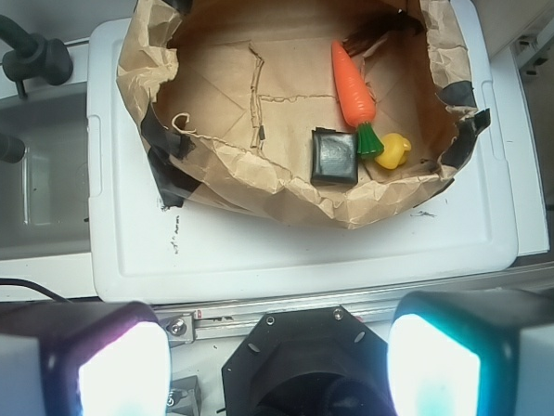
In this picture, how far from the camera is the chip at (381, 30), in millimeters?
302 mm

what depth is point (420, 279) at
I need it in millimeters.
309 mm

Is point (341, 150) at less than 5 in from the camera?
No

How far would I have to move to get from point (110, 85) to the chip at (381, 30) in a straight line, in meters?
0.29 m

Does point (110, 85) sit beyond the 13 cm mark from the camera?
Yes

